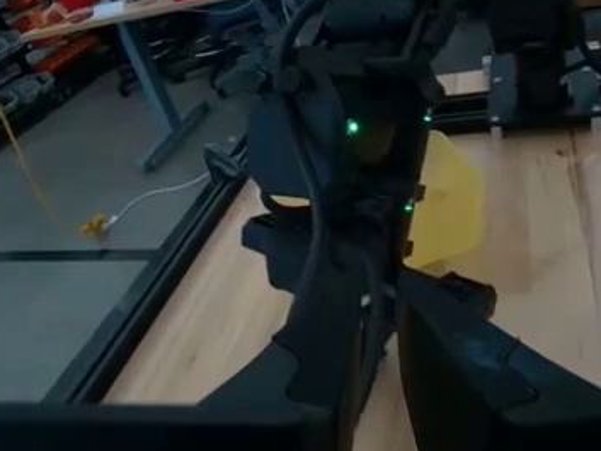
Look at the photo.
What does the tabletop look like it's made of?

It looks like it's made of light-coloured wood.

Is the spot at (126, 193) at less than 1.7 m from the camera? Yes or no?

No

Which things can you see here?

I can see black robot parts with green lights, a wooden tabletop with a black frame, a yellow object, a white cord with a yellow end, a grey floor and another table in the background.

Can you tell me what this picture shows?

Black robot arm parts with small green lights stand over a wooden tabletop, with a yellow object behind them and a workshop-like room in the background.

